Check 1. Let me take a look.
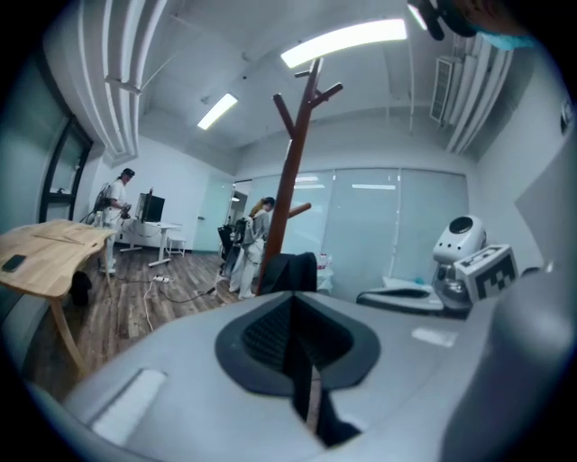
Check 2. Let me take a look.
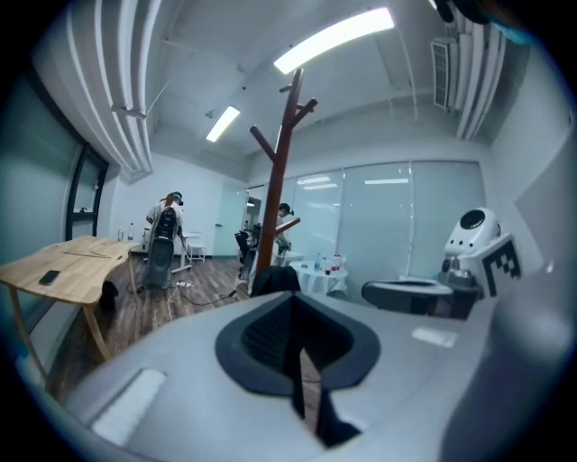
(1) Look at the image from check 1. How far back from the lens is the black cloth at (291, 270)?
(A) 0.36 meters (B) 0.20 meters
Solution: (B) 0.20 meters
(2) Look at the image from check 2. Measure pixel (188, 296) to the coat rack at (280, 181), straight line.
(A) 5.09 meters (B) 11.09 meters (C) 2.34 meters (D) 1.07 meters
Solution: (C) 2.34 meters
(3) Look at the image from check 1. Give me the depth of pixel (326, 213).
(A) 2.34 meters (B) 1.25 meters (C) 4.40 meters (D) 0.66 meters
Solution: (A) 2.34 meters
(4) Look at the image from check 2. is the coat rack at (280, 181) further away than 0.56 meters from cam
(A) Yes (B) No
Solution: (B) No
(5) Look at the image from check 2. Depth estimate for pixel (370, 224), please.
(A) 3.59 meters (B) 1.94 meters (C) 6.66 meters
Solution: (B) 1.94 meters
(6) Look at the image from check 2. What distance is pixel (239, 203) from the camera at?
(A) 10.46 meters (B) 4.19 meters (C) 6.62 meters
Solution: (B) 4.19 meters
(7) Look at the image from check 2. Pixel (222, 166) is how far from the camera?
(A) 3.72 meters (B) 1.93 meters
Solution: (A) 3.72 meters
